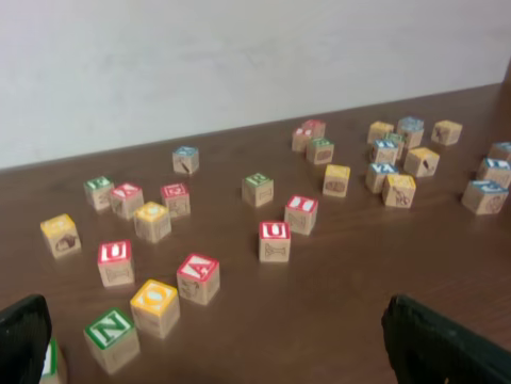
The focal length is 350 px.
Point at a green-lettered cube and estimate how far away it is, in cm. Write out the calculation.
Pixel: (110, 334)
Endpoints: (98, 319), (129, 361)
Size in pixels = √((129 − 98)² + (361 − 319)²) = 52 px
Physical size ≈ 4.0 cm
Distance = focal length × physical size / size in pixels = 350 × 4.0 / 52 = 26.9 cm
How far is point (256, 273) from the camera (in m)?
0.343
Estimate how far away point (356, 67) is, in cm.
71.1
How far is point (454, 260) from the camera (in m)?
0.348
